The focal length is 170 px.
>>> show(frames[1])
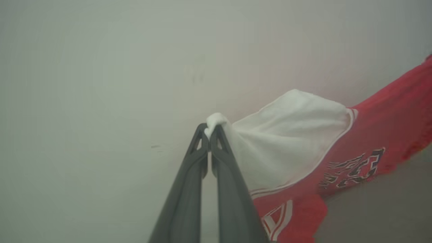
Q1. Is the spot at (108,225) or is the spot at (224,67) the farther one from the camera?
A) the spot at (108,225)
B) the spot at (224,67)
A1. A)

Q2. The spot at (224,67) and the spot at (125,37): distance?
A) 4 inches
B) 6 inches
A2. B)

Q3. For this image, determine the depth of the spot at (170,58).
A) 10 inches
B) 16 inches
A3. A)

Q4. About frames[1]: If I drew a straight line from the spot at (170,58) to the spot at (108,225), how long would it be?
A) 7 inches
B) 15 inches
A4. B)

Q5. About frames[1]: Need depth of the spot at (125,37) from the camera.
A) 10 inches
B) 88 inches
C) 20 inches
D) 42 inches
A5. A)

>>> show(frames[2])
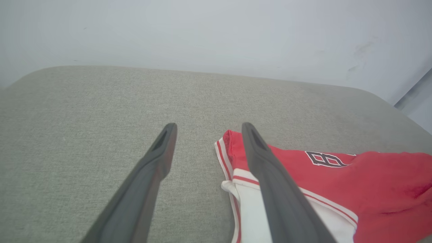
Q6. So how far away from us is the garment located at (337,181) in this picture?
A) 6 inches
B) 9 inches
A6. B)

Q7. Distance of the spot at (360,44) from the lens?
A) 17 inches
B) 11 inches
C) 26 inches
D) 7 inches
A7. C)

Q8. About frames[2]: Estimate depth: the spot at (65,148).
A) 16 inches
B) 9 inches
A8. B)

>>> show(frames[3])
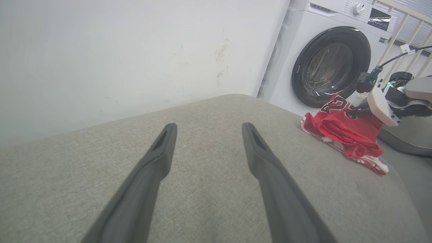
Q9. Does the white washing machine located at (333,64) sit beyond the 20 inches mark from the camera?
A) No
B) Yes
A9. B)

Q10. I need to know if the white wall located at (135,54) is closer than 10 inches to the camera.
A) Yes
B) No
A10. B)

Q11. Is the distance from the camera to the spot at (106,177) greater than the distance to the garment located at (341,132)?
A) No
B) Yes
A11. A)

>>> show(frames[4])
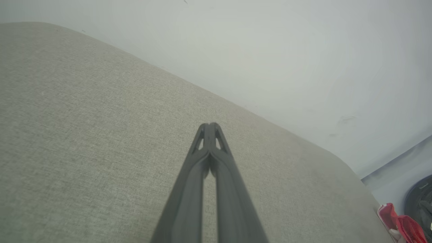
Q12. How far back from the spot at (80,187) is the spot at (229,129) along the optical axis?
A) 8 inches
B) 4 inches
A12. A)

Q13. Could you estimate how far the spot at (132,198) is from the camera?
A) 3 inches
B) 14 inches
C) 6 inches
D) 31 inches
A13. C)

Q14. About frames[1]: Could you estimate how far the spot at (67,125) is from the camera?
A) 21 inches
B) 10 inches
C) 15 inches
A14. B)

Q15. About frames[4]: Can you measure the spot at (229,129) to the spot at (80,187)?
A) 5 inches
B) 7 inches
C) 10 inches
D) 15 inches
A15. C)

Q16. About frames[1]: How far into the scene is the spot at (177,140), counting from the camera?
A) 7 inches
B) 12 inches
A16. B)

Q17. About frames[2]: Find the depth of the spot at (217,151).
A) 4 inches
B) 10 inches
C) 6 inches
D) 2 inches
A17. B)

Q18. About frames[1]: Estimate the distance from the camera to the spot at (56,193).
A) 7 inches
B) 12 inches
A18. B)

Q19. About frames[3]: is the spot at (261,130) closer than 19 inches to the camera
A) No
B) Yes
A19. B)

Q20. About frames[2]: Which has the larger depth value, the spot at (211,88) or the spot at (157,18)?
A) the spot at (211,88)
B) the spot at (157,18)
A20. B)

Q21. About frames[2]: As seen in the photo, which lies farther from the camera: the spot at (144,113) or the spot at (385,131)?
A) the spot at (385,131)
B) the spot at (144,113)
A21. A)

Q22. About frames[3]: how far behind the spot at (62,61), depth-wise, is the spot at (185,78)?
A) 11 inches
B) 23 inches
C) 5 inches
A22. A)

